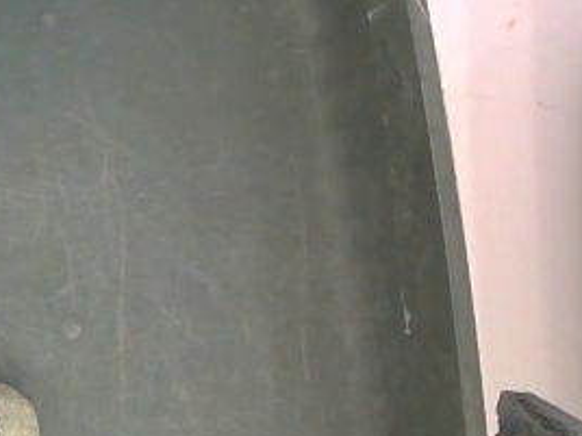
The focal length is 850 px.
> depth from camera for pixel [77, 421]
29.5 cm.
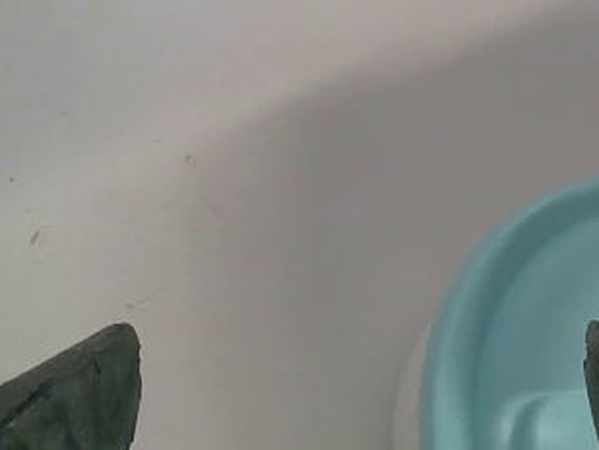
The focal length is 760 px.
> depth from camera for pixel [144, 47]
30.2 cm.
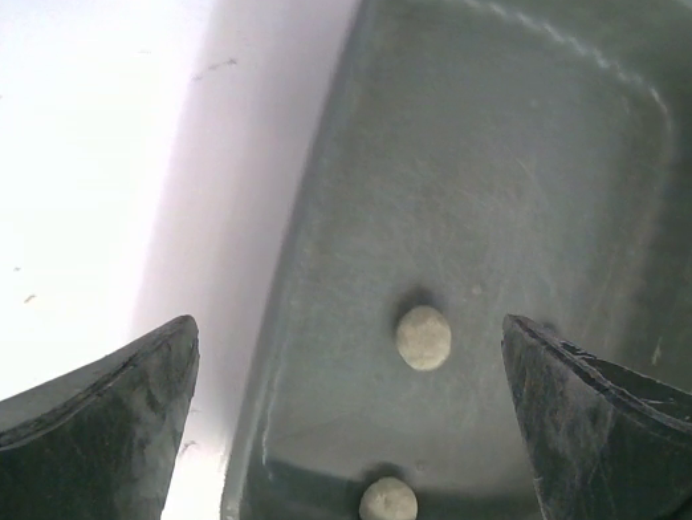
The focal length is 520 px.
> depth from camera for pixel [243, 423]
23.1 cm.
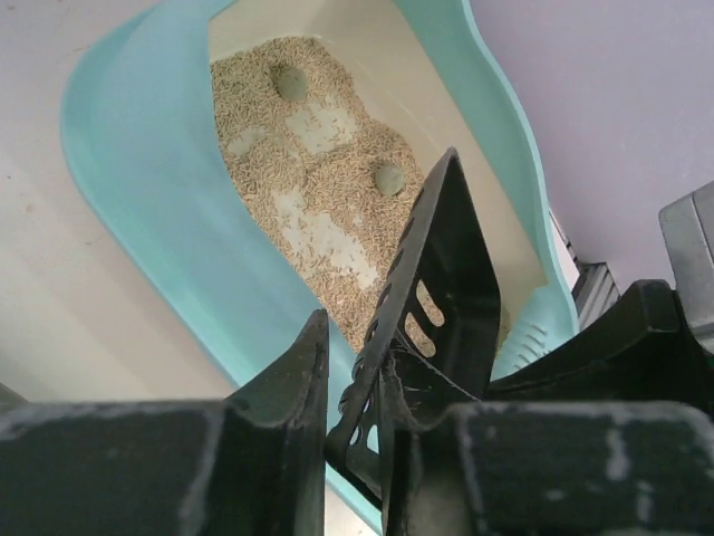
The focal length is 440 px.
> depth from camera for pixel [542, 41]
61.6 cm.
